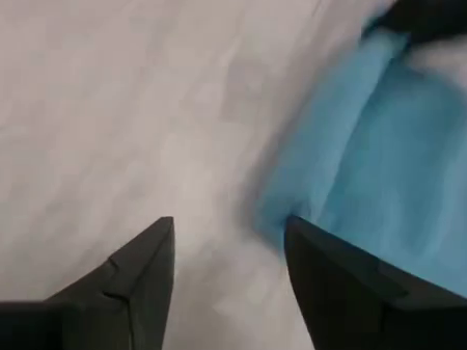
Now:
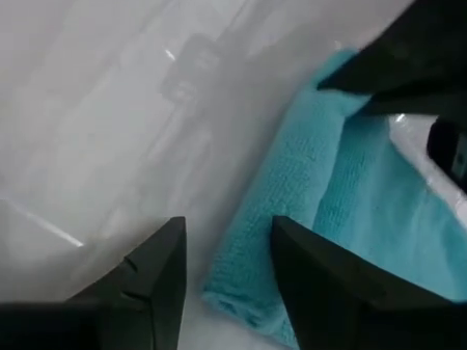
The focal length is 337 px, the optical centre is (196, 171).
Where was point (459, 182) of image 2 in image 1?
moved
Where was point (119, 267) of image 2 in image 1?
on the gripper
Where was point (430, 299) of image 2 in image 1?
on the gripper
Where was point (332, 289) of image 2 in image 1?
on the gripper
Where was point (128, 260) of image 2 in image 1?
on the gripper
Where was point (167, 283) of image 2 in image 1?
on the gripper
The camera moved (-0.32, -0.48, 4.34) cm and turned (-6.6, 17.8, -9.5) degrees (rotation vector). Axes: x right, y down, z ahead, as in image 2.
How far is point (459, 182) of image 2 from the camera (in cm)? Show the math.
In image 1: it moved, so can't triangulate
Depth by eye ≈ 17.8 cm
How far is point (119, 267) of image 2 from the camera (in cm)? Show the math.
In image 1: it moves with the camera, so can't triangulate
Depth by eye ≈ 7.0 cm
